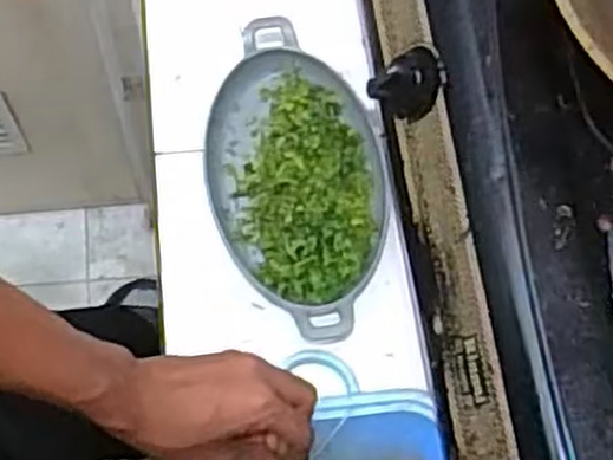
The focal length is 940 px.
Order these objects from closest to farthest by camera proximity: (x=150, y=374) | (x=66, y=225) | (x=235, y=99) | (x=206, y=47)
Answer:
(x=150, y=374) → (x=235, y=99) → (x=206, y=47) → (x=66, y=225)

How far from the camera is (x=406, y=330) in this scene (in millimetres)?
712

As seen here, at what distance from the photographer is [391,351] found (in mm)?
709

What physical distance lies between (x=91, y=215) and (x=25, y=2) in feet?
1.92

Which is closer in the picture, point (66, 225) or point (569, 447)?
point (569, 447)

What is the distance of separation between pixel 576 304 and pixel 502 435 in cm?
9.4

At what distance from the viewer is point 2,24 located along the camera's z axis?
1002mm

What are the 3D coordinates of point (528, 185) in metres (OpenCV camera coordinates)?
(0.144, -0.029, 0.626)

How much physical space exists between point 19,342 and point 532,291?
1.047 feet

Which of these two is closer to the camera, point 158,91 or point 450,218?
point 450,218

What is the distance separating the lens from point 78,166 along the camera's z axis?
1330mm

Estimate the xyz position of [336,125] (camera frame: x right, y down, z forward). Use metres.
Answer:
(0.023, -0.081, 0.740)

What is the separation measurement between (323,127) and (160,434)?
0.949 feet

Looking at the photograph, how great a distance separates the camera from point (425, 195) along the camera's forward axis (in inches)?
26.04

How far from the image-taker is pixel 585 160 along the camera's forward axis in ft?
2.06

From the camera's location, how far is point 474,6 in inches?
25.51

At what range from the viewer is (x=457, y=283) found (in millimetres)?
638

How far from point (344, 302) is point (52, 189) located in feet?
2.84

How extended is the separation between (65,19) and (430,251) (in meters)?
0.54

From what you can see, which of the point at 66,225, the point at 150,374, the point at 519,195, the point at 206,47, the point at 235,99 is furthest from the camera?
the point at 66,225

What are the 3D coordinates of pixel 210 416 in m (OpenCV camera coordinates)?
(-0.058, 0.112, 0.565)

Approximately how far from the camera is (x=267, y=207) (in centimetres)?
71.7

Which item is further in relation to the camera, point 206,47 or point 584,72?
point 206,47
